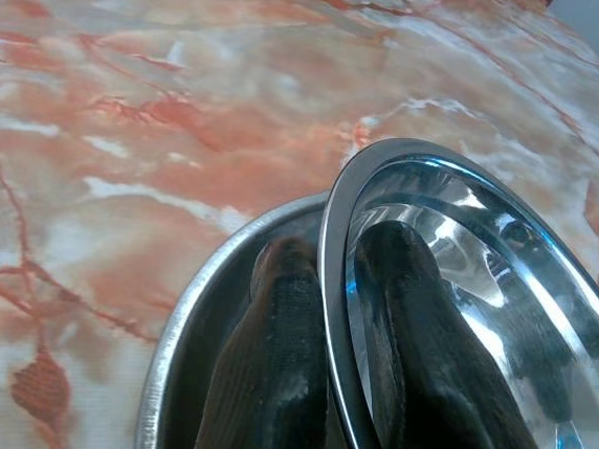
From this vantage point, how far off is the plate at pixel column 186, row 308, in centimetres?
Around 13 centimetres

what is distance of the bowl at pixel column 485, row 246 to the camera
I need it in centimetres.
Around 17 centimetres

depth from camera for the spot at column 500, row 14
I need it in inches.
Around 22 inches

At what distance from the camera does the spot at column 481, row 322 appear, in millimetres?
Around 169 millimetres

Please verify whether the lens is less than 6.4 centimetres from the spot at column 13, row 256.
No

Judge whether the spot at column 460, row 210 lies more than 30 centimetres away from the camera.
No

